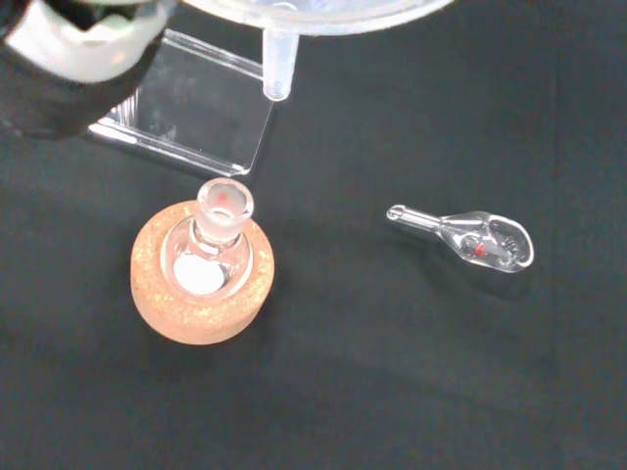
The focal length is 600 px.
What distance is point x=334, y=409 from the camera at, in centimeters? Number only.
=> 34.5
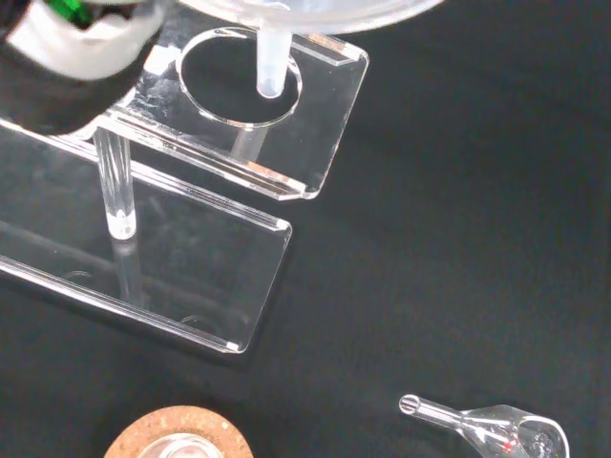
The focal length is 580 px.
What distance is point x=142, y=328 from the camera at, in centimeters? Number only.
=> 34.6
